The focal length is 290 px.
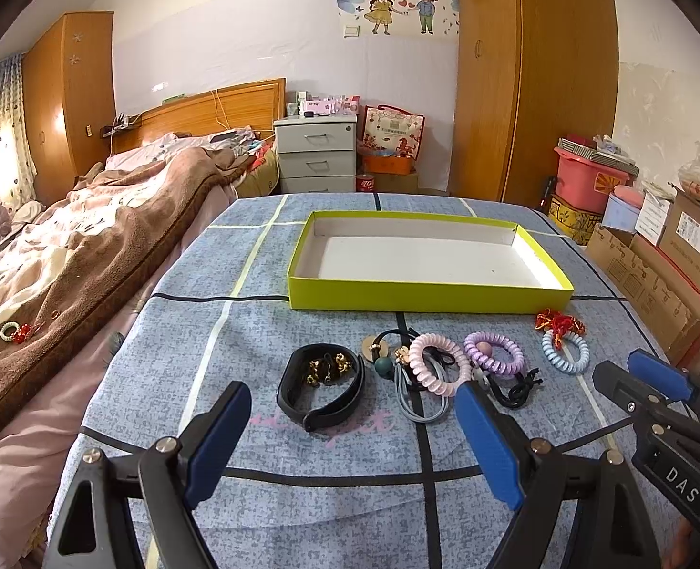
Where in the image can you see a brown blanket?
[70, 262]

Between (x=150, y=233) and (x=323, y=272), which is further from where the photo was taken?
(x=150, y=233)

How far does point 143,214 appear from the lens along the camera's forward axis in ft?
2.049

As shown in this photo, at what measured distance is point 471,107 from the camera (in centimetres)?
123.7

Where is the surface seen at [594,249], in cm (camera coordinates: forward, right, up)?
(60.2, 68.0, 11.2)

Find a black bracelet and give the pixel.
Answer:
[322, 386]

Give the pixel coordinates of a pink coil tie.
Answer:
(436,364)

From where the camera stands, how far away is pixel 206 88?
144.2 centimetres

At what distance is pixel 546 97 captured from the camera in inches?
30.20

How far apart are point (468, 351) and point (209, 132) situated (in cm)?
195.4

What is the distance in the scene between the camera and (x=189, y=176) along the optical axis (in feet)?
2.375

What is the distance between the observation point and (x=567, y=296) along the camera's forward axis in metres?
0.230

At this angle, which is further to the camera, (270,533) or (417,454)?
(417,454)

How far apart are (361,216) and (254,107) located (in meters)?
1.597

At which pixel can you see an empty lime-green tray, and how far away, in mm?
[428, 295], 236 mm

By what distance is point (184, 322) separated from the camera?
228 mm

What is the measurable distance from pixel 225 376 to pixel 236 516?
0.102 metres

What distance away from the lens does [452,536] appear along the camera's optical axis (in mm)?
103

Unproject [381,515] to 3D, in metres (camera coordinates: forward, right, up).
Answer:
(0.115, 0.016, -0.118)

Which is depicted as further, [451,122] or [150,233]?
[451,122]

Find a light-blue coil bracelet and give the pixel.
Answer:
(565,352)

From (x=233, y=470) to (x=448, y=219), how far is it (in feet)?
1.129

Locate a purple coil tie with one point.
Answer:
(494, 352)
